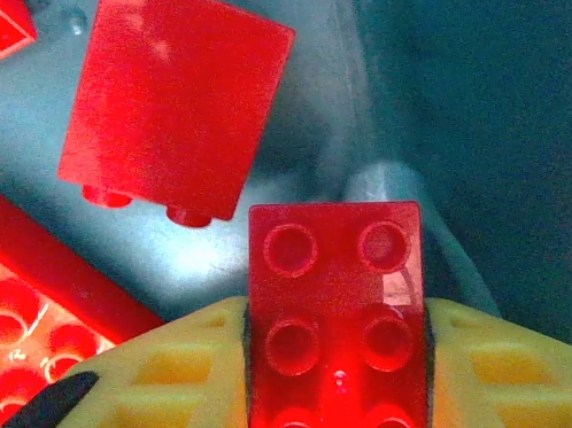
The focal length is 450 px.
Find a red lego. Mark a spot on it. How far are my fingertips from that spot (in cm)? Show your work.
Where the fingertips would meet: at (340, 324), depth ≈ 9.3 cm
Red lego: at (335, 303), depth ≈ 7.5 cm
Forward = object depth − fingertip depth = 7.5 − 9.3 = -1.8 cm
Right of the fingertips ≈ -0.1 cm
Down from the fingertips ≈ -1.0 cm
Total distance = √(forward² + right² + down²) = √((-1.8)² + (-0.1)² + (-1.0)²) = 2.1 cm
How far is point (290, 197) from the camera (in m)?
0.120
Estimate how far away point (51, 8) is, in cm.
9.9
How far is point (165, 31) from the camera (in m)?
0.077
